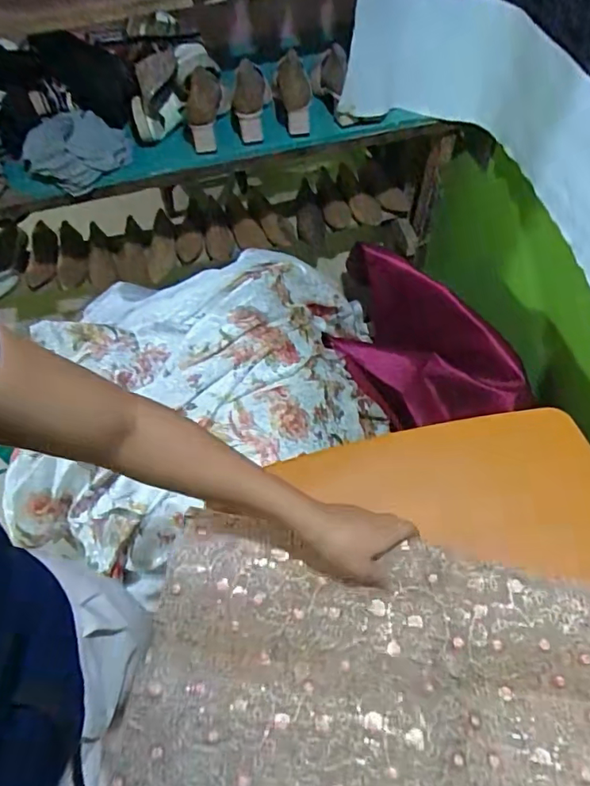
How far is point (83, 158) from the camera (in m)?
1.061
